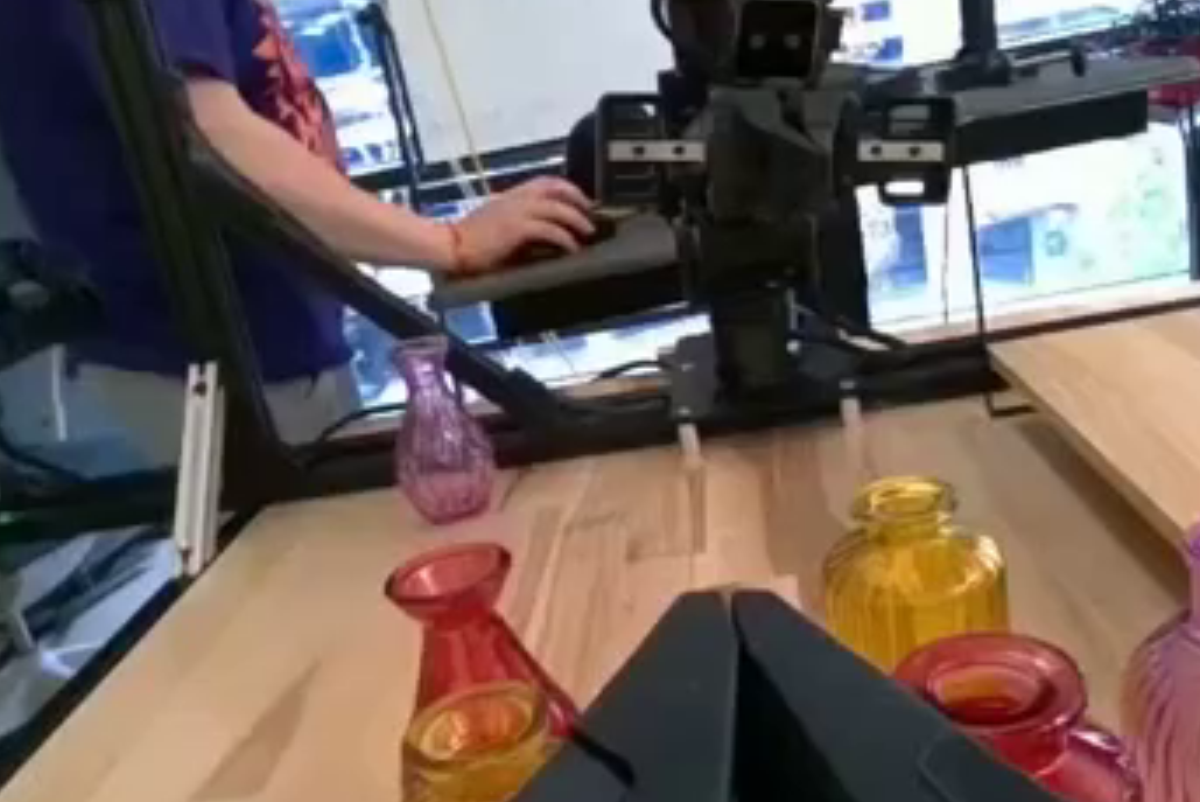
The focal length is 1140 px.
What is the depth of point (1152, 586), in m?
0.479
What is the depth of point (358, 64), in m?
2.880
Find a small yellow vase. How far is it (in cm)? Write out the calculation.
Pixel: (918, 576)
Opposite edges: (828, 597), (985, 538)
Size in the image = √((985 − 828)² + (597 − 538)²) = 168 px
True size ≈ 5.5 cm
Distance from the camera = focal length × true size / size in the image = 1140 × 5.5 / 168 = 37.3 cm
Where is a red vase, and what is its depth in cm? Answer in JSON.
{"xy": [1002, 684], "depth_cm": 21.1}
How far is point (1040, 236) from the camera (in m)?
2.606
